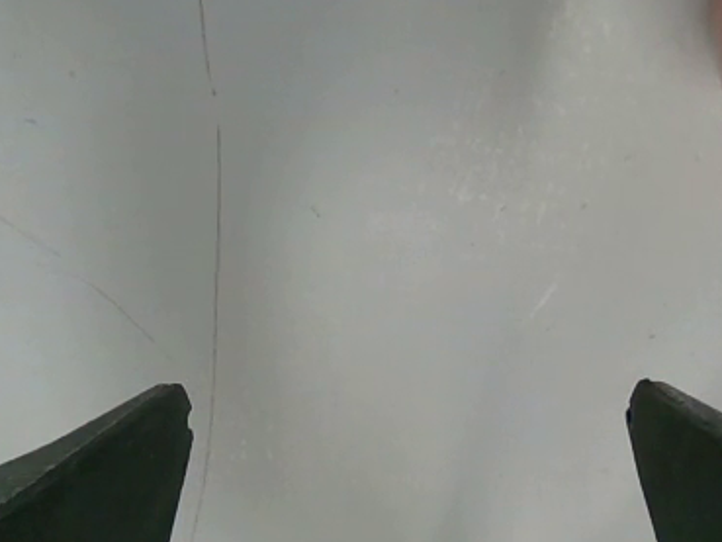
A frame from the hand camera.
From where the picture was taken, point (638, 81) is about 20.6 cm away.
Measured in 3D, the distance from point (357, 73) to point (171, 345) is 11.1 cm.
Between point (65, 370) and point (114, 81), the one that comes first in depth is point (114, 81).
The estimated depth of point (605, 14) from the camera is 19.8 cm.
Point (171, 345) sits 25.8 cm from the camera.
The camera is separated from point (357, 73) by 20.8 cm.
